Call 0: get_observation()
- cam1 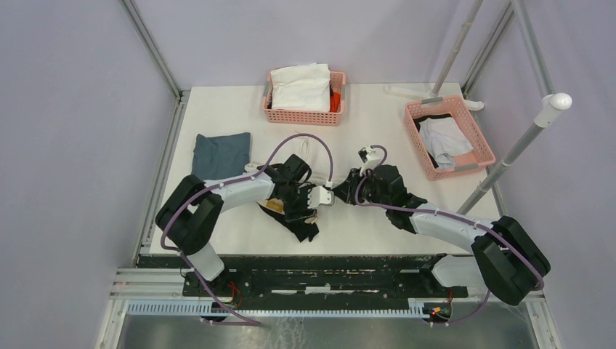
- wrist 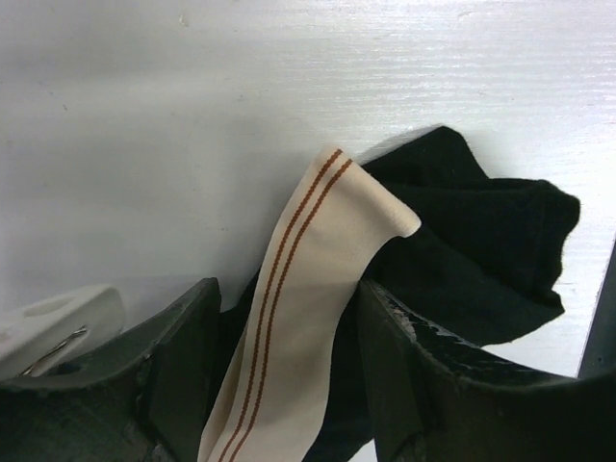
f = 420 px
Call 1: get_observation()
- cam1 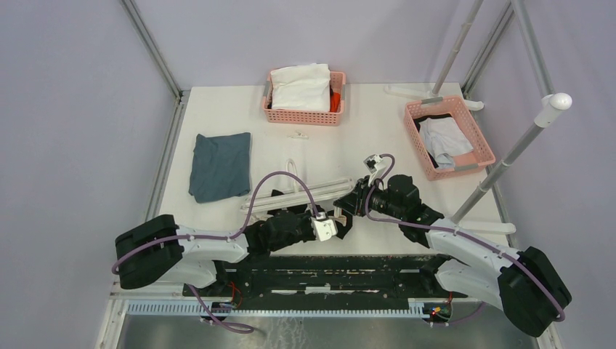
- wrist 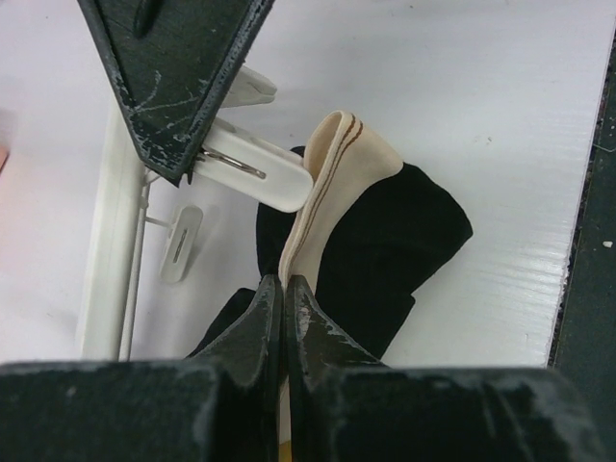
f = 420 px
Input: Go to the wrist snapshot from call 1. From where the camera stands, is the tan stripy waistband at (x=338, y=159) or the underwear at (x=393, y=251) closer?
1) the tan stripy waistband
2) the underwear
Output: 1
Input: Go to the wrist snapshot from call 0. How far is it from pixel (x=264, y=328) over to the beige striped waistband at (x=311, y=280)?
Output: 0.02 meters
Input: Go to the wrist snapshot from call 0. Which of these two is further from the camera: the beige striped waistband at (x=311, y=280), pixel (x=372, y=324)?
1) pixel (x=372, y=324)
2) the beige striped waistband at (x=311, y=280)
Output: 2
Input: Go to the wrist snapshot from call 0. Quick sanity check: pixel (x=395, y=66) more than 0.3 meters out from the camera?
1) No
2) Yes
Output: 1
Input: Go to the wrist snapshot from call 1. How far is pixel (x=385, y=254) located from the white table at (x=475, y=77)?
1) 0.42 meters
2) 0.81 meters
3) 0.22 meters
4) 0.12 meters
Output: 4
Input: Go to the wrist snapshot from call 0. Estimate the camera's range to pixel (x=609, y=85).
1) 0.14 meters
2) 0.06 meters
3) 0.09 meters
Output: 1
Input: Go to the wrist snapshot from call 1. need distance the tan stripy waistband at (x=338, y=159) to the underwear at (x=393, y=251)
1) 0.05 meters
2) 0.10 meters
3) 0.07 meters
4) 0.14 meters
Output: 3
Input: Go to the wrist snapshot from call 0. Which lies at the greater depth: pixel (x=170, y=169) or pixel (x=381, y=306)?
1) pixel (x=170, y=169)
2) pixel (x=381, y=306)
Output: 1
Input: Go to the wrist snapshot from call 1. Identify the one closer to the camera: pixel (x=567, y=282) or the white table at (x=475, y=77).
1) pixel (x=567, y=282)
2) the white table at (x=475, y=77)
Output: 1
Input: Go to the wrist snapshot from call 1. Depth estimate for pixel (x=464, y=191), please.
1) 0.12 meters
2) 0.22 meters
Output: 2
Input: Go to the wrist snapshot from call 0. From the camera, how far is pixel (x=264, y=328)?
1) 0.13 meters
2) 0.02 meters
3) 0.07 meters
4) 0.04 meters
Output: 1
